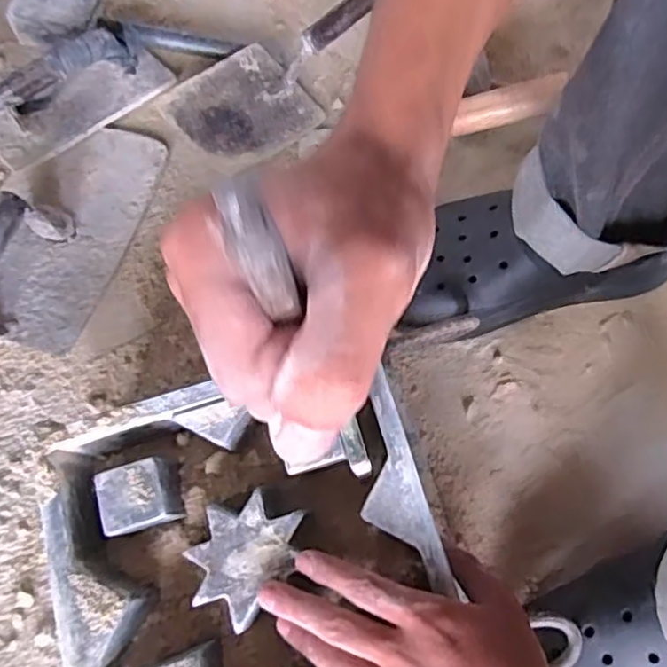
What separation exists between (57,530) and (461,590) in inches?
9.83

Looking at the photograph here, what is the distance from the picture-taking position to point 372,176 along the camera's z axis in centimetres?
18.6

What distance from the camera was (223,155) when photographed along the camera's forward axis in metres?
0.611

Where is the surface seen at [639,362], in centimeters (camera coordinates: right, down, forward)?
(26.9, 2.4, 52.7)

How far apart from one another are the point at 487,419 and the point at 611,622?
0.591 ft

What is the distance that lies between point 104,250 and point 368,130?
45.3 centimetres

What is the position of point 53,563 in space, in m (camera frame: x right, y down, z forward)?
(-0.163, 0.136, 0.406)

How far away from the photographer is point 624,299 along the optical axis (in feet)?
1.783

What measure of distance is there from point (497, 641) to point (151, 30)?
63.5 centimetres

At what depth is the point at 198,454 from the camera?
466 mm

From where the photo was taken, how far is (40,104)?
631mm

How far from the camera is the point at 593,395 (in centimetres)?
52.7

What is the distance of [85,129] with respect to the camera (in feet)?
2.087

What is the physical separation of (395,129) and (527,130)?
0.459 meters

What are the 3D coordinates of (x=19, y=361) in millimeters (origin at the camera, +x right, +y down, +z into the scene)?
(-266, 22, 583)

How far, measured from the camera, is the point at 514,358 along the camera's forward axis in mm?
548

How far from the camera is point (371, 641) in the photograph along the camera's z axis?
0.357 m
